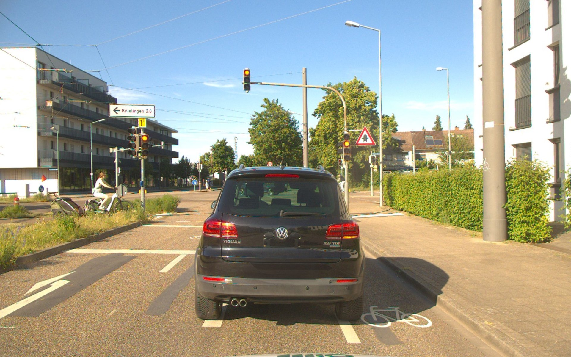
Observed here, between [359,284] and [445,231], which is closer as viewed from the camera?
[359,284]

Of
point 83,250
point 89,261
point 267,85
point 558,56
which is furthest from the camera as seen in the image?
point 267,85

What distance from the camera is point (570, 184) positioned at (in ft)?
28.3

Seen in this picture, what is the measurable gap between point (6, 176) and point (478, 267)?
203 feet

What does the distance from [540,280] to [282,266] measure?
13.8ft

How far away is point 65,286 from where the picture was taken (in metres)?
6.86

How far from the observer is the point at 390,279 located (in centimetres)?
767

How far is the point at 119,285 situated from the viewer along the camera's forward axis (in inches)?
272

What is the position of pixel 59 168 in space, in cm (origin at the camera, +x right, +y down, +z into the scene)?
(-2666, -78, 5553)

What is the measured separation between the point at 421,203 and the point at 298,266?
13.4 m

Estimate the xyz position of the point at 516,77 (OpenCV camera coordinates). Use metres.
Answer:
(8.38, -3.46, 17.77)

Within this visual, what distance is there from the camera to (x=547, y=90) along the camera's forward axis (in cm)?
1545

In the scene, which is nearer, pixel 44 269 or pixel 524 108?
pixel 44 269

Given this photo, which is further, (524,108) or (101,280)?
(524,108)

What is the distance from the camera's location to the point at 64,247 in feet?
32.8

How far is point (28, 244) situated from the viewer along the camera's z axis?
33.2 feet

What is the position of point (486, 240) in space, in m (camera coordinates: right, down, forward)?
(4.42, 1.39, 10.78)

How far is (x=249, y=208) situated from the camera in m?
4.68

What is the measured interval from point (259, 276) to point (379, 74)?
20.4 m

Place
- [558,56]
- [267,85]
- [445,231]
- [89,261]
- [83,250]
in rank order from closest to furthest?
[89,261], [83,250], [445,231], [558,56], [267,85]

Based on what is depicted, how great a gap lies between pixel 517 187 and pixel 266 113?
59.5 meters

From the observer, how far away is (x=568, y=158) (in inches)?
567

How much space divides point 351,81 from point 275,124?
17.1m
